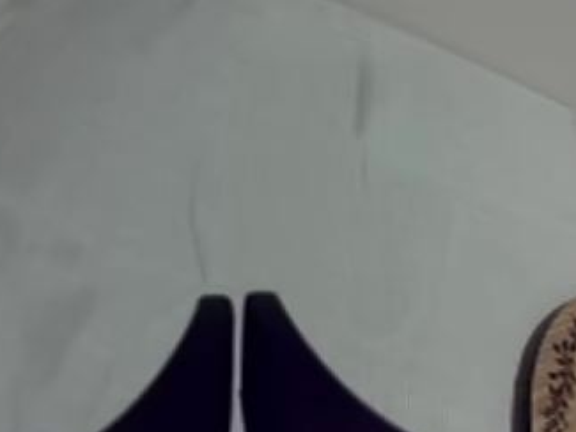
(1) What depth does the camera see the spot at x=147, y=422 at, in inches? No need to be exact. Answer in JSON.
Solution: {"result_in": 3}
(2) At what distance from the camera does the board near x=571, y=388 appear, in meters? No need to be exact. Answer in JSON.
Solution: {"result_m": 0.38}
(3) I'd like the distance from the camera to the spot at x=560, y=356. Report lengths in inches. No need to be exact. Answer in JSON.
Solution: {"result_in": 16}
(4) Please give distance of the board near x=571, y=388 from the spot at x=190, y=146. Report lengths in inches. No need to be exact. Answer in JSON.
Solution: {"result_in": 11}
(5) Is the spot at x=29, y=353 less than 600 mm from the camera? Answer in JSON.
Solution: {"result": true}
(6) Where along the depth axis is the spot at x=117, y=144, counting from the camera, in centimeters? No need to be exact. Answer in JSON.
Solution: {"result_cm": 42}
